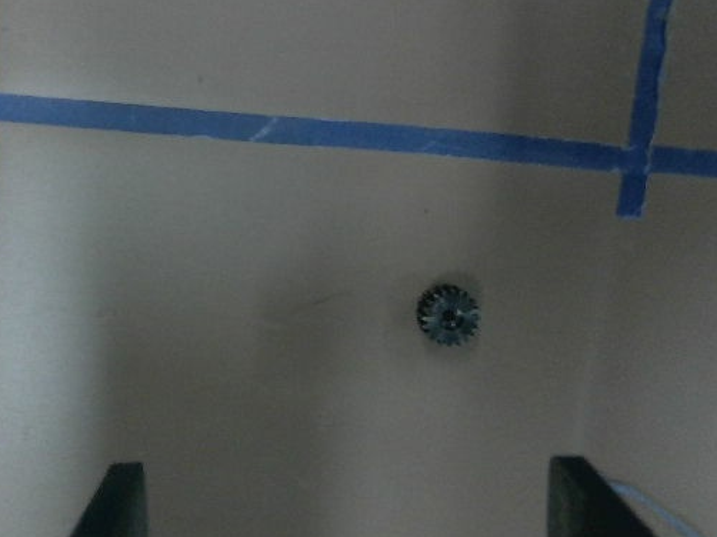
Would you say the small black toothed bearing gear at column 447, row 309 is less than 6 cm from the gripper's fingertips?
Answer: no
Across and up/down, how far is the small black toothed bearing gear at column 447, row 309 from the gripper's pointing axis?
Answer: right by 4.5 cm, then up by 2.1 cm
